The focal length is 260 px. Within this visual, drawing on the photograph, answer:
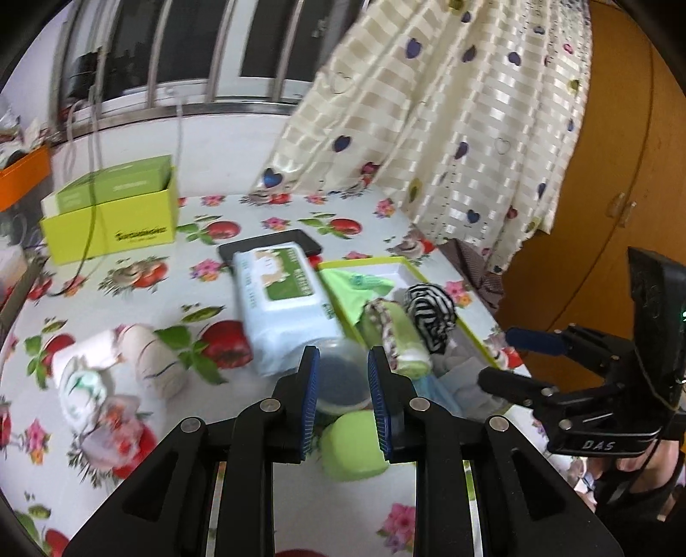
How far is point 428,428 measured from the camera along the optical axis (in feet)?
0.216

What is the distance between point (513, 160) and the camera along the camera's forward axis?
596mm

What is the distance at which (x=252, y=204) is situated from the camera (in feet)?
1.758

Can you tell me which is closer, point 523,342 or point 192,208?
point 523,342

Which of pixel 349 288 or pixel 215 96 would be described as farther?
pixel 215 96

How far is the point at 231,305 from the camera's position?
0.310 m

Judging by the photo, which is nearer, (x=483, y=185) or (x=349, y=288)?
(x=349, y=288)

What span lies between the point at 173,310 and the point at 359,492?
28.7cm

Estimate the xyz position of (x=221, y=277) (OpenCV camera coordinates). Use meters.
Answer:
(-0.168, -0.015, 0.343)

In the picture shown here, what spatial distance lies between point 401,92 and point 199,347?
0.584 metres

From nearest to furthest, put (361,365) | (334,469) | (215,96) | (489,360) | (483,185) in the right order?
(334,469) → (361,365) → (489,360) → (215,96) → (483,185)

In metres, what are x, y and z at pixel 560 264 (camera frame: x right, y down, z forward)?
(0.814, -0.087, 0.726)

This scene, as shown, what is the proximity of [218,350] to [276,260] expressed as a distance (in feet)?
0.390

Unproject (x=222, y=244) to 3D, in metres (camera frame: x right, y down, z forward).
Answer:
(-0.196, -0.073, 0.404)

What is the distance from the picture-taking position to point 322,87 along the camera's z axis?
1.412ft

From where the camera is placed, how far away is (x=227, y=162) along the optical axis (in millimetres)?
490

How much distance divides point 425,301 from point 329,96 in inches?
18.05

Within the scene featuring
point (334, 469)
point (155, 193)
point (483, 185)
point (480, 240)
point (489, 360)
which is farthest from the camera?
point (480, 240)

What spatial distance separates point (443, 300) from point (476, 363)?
112mm

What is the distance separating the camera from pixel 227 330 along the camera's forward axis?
0.922 ft

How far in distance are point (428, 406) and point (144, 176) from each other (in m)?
0.434

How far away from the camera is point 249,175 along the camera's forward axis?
529 millimetres

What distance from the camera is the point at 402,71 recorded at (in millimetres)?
390
